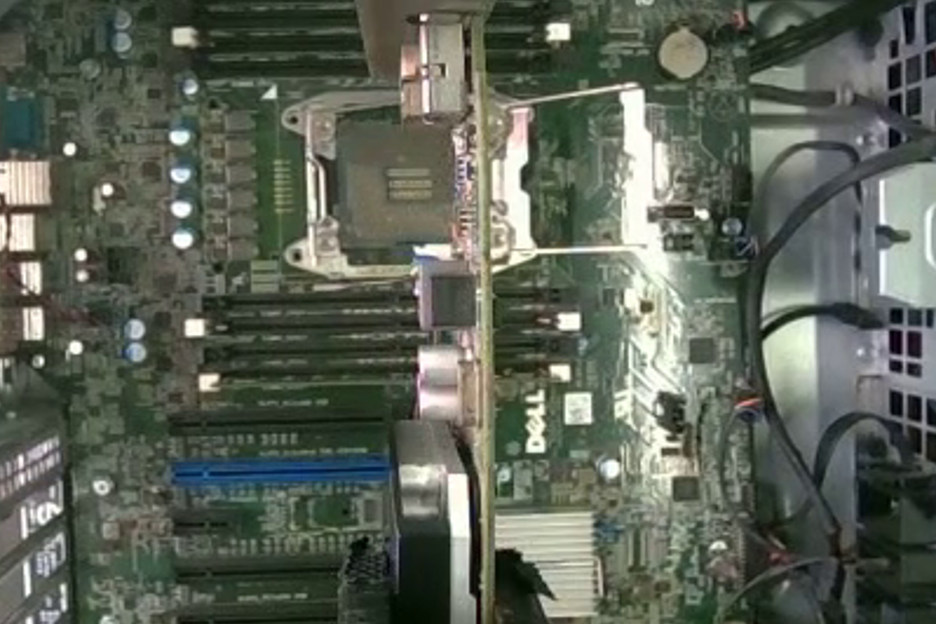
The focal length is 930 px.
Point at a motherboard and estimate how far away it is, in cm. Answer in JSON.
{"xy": [231, 322], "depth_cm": 37.6}
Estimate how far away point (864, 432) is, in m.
0.398
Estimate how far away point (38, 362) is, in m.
0.365
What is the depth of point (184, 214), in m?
0.368
